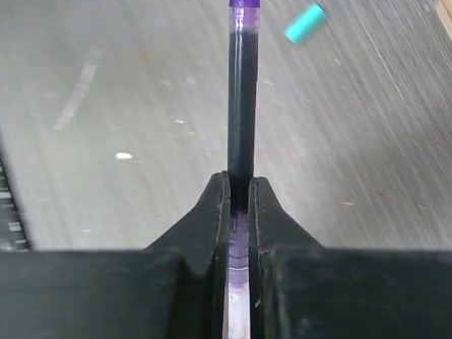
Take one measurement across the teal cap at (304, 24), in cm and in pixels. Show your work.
Real size ≈ 3.1 cm
Opposite edges: (289, 40), (321, 8)
Size in pixels = sqrt((321 - 289)^2 + (40 - 8)^2) = 45 px
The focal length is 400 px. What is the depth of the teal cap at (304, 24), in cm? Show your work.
Depth = focal length * real size / size in pixels = 400 * 3.1 / 45 = 27.6 cm
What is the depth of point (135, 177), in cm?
33.1
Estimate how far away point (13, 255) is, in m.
0.03
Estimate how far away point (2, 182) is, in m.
0.37
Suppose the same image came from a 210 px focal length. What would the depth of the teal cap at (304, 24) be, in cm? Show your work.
Depth = focal length * real size / size in pixels = 210 * 3.1 / 45 = 14.5 cm
